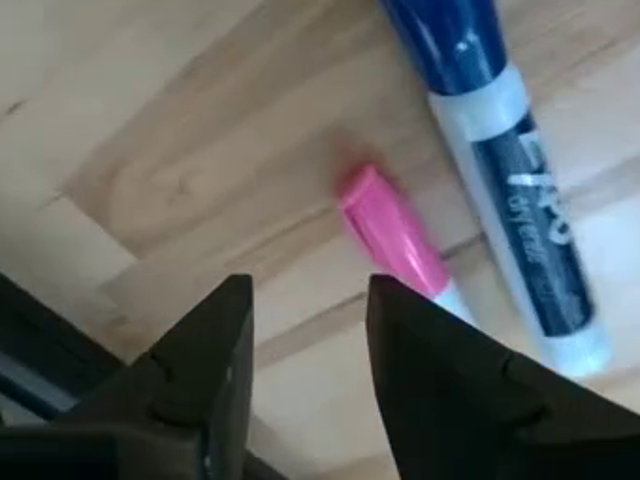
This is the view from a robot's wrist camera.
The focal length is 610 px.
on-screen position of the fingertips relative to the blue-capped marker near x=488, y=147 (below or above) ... Below.
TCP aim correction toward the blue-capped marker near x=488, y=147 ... Right 3.3 cm; up 2.6 cm.
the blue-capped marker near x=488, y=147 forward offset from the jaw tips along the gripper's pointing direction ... 1.4 cm.
